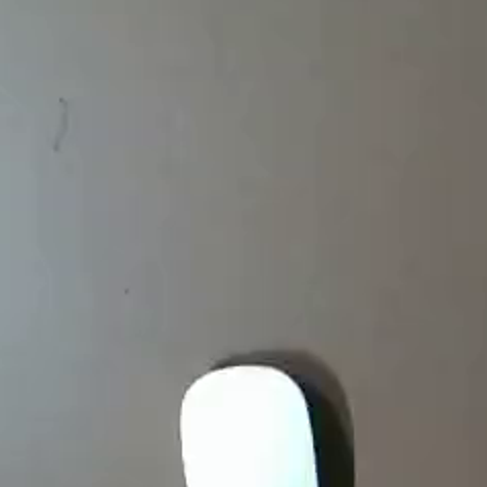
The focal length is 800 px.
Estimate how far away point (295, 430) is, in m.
0.344
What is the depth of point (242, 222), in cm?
32.0
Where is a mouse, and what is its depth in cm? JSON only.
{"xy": [244, 418], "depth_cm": 34.3}
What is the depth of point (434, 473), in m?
0.369
